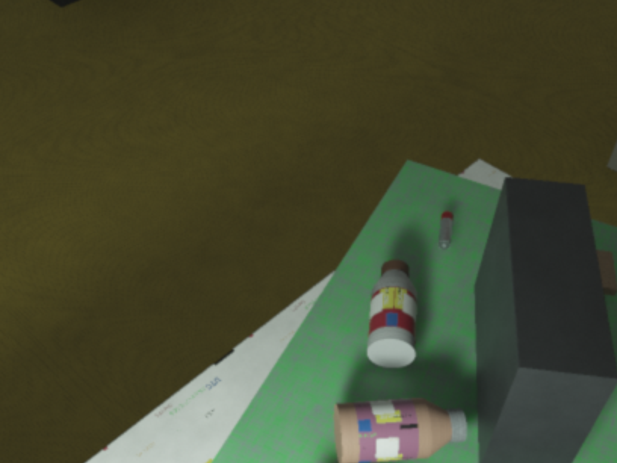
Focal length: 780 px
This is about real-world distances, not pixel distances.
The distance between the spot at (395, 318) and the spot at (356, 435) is 13.8 centimeters.
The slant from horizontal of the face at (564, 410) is 90°.
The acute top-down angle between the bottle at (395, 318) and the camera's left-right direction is 84°.
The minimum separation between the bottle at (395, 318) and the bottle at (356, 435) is 5.5 centimeters.
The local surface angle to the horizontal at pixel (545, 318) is 0°.
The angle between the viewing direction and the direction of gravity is 46°.
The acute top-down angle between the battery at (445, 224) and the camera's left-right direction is 79°.
